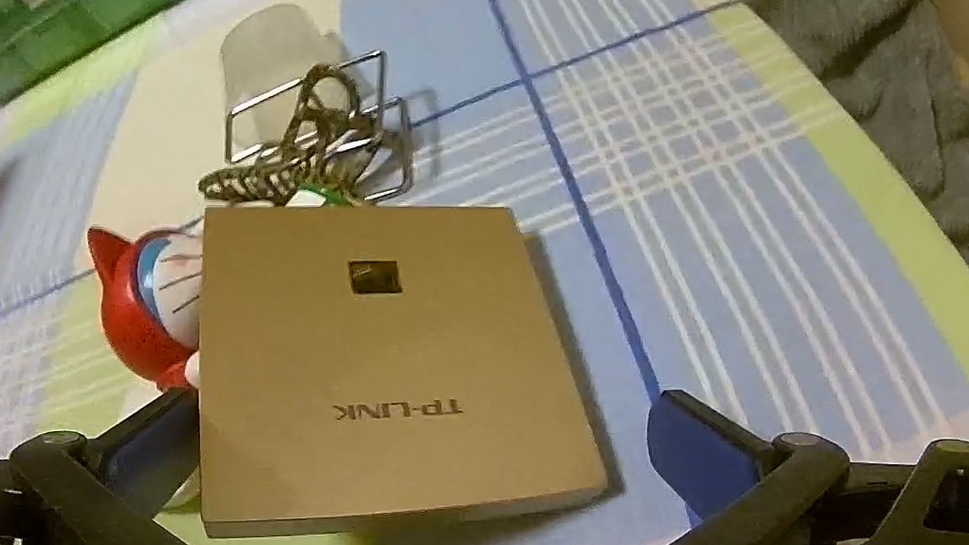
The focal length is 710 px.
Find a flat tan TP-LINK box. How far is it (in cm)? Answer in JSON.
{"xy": [388, 359], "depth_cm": 14.6}
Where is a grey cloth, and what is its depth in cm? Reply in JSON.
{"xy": [904, 65], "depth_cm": 48.3}
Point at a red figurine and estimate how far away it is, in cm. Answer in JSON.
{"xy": [139, 310], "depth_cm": 17.6}
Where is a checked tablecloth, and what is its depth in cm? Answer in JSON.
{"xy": [663, 188], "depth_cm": 20.5}
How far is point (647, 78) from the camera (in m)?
0.239
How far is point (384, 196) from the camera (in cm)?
25.3
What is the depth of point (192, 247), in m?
0.185
